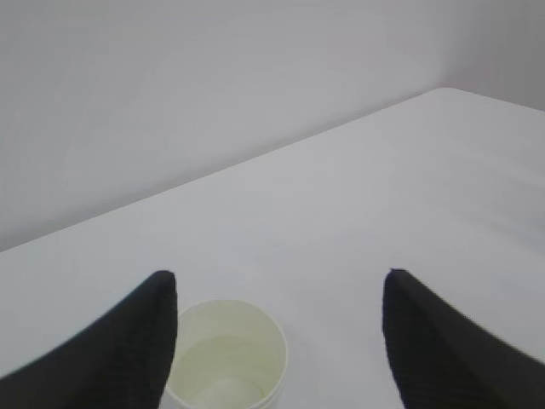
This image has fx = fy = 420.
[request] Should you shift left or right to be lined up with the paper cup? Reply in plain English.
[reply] From the hand's current position, the paper cup is to the left.
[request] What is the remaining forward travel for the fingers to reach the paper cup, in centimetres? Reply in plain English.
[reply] Ignoring sideways offset, the paper cup is ahead of the fingertips along the gripper's pointing direction by 12.5 cm.
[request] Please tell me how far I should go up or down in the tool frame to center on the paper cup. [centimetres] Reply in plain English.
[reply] In the wrist view, the vertical jog that puts the tool tip in line with the paper cup is 14.0 cm down.
